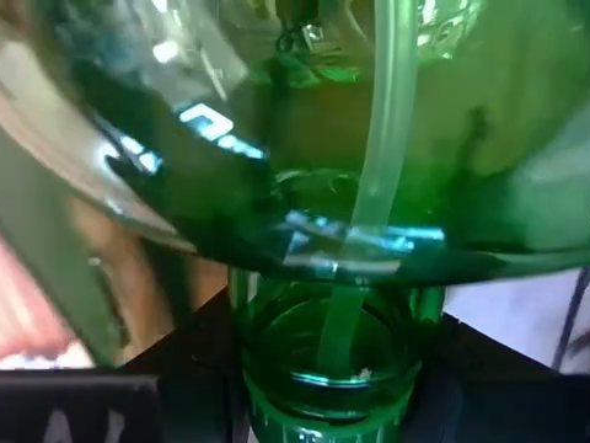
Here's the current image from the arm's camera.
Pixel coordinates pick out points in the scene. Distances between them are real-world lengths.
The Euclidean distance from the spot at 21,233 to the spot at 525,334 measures 208 cm.
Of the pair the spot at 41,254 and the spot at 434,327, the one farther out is the spot at 41,254.
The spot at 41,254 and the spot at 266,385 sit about 19 cm from each other.
